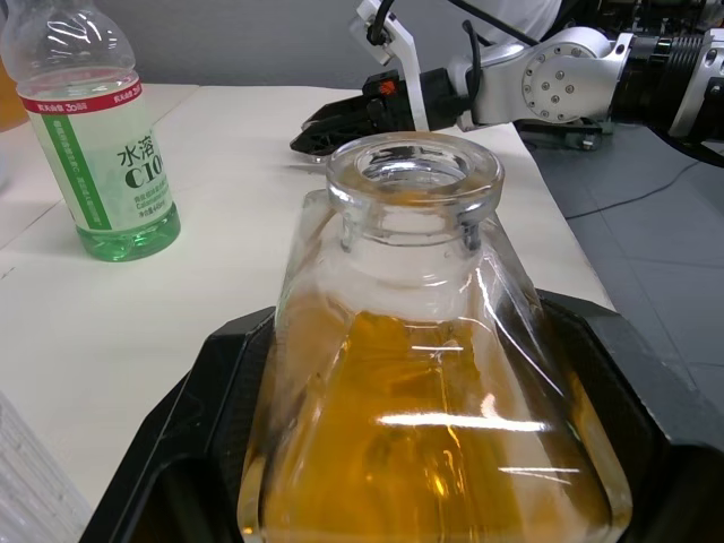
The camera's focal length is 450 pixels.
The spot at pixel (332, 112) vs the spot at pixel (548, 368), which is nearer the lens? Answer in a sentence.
In the comparison between the spot at pixel (332, 112) and the spot at pixel (548, 368), the closer to the camera is the spot at pixel (548, 368).
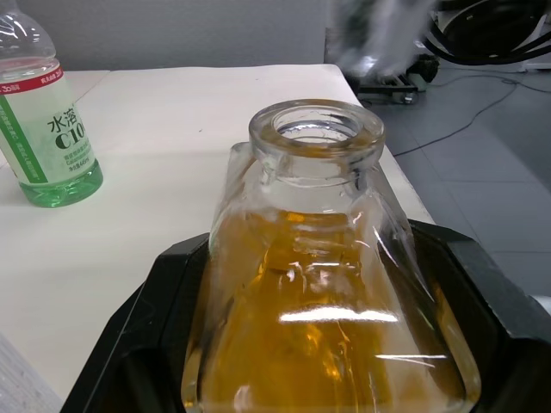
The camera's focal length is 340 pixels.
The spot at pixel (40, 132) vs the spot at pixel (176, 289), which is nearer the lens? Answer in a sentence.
In the comparison between the spot at pixel (40, 132) and the spot at pixel (176, 289), the closer to the camera is the spot at pixel (176, 289).
